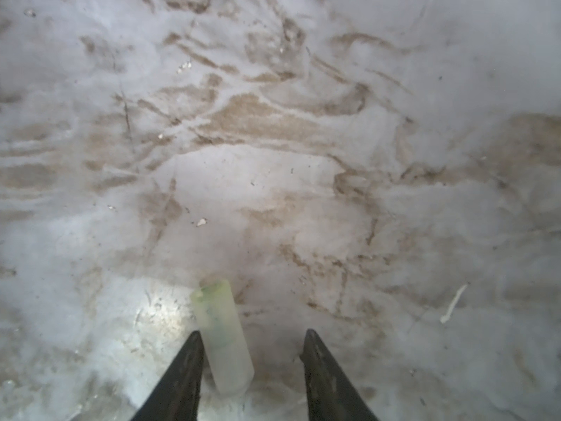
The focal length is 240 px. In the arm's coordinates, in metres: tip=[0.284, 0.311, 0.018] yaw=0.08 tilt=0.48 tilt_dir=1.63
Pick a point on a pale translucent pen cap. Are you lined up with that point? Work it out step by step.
Pale translucent pen cap: at (223, 339)
Where the gripper would land: (256, 340)
Gap right in the image ≈ -0.013 m
Gap up in the image ≈ 0.001 m
Image right, in the arm's axes = (cos(yaw), sin(yaw)) = (cos(0.08), sin(0.08)) = (0.997, 0.080)
Image up, in the arm's axes = (-sin(yaw), cos(yaw)) = (-0.080, 0.997)
Move = gap right × image right + gap up × image up = -0.013 × (0.997, 0.080) + 0.001 × (-0.080, 0.997) = (-0.013, 0.000) m
Goal = tip + move = (0.284, 0.311) + (-0.013, 0.000) = (0.271, 0.311) m
Length of the move = √((-0.013)² + 0.000²) = 0.013 m
Lined up (within 0.02 m)? 0.013 < 0.02, so yes
